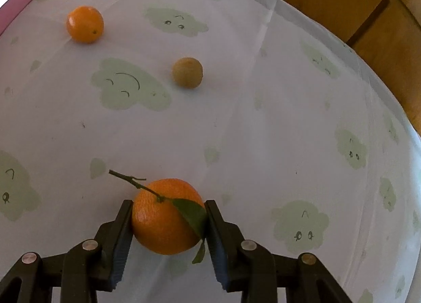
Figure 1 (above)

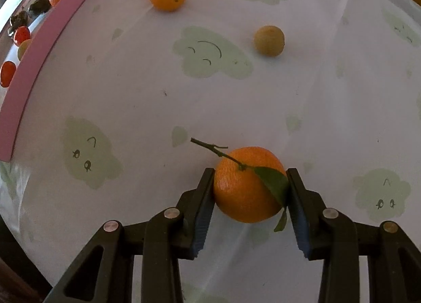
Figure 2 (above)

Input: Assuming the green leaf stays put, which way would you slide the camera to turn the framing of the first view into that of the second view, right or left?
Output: left
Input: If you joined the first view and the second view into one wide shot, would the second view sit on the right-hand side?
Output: no
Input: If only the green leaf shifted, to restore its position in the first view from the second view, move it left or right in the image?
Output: left
